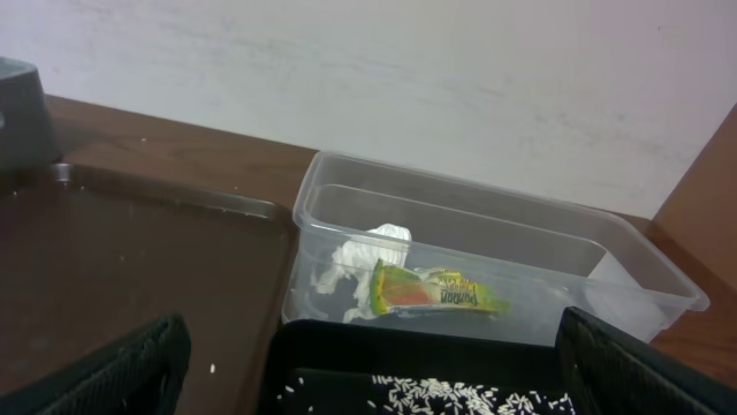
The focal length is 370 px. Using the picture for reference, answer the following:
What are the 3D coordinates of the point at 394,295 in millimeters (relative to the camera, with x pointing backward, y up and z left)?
(-286, -69, -22)

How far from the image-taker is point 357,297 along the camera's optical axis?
0.941 ft

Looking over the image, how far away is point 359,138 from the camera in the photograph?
0.60 metres

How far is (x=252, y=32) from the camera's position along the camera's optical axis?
0.52m

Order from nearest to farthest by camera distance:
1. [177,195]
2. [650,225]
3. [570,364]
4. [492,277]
[570,364], [492,277], [177,195], [650,225]

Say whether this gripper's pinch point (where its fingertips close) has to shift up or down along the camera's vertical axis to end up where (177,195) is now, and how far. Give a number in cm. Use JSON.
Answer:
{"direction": "up", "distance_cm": 4.6}

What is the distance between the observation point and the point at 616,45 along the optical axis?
0.52 m

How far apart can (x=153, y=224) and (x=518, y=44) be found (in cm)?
51.7

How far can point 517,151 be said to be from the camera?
1.990 feet

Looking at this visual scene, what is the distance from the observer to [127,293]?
0.955 ft

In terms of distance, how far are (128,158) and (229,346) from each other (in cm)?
32.0

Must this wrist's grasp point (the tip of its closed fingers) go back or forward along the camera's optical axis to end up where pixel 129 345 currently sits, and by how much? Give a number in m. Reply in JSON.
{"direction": "back", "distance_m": 0.018}

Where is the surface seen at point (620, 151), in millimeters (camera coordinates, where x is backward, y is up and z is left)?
(-604, 88, -416)

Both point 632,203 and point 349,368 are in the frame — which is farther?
point 632,203

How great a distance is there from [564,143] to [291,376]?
1.799 ft

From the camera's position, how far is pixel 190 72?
1.810 ft

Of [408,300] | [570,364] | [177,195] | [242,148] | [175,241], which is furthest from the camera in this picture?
[242,148]

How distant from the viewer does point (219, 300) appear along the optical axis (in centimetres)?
30.5

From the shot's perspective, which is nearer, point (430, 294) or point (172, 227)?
point (430, 294)

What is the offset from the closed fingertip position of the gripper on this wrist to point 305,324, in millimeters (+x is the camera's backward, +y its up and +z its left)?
(-161, -46, 40)

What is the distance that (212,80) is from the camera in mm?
557

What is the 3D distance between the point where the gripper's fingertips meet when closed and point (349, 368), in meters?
0.20

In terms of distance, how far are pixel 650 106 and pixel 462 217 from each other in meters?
0.42

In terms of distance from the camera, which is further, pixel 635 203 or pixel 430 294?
pixel 635 203

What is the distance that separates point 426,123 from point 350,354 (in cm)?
40.7

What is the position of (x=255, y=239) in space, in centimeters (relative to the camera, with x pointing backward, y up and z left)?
(-38.1, -3.4, 11.2)

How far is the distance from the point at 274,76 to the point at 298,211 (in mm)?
365
